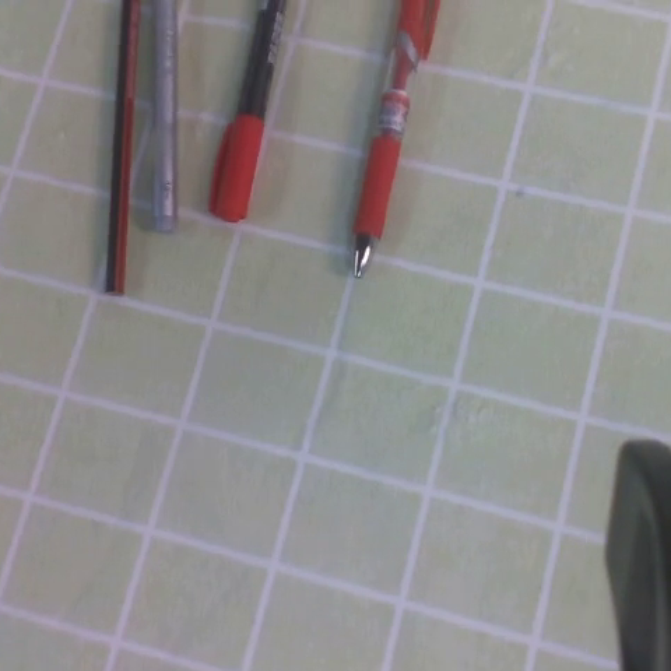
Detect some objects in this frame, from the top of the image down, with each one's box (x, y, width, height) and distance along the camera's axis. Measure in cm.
red pen: [354, 0, 85, 278]; 33.0 cm
grey pen: [152, 0, 26, 232]; 34.0 cm
black marker red cap: [208, 115, 56, 107]; 32.4 cm

